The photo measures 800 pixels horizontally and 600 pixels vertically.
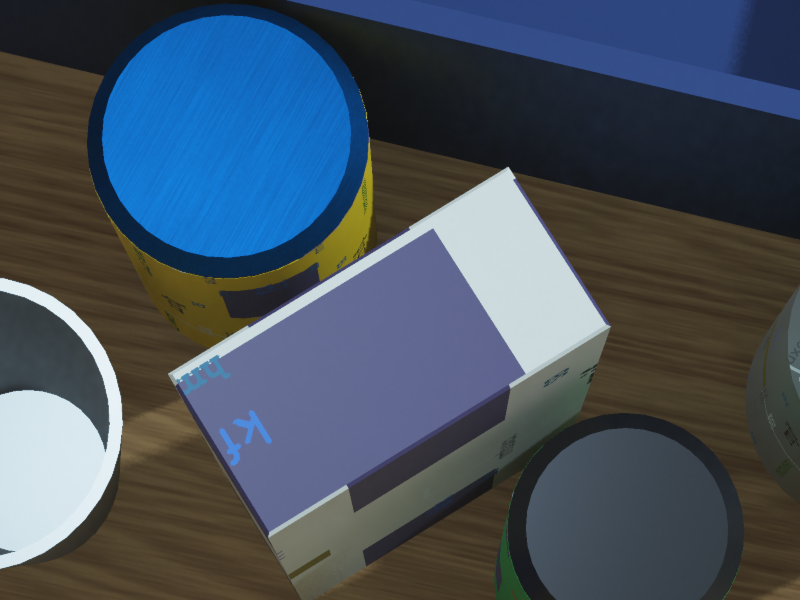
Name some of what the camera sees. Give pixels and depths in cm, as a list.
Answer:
- box (399,384): 60.2 cm

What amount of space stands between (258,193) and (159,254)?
2.7 centimetres

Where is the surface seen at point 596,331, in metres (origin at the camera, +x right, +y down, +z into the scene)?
(0.041, 0.007, 0.603)

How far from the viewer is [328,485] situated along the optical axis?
1.962 ft

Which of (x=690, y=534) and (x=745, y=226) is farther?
(x=745, y=226)

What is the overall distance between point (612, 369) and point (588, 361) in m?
0.146

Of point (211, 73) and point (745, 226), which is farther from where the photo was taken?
point (745, 226)

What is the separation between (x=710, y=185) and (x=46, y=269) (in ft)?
0.600

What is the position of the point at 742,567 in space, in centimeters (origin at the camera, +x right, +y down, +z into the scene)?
(9.2, 7.2, 77.3)

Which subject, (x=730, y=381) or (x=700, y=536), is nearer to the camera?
(x=700, y=536)

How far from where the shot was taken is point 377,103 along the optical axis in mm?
755

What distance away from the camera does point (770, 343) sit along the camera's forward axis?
72.7 cm

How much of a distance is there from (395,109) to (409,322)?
0.162 meters

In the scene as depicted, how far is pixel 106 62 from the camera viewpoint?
78.3 cm

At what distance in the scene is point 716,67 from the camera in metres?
0.795

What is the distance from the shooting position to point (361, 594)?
2.535ft

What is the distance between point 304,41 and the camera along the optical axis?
26.56 inches

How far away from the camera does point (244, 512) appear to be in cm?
77.7
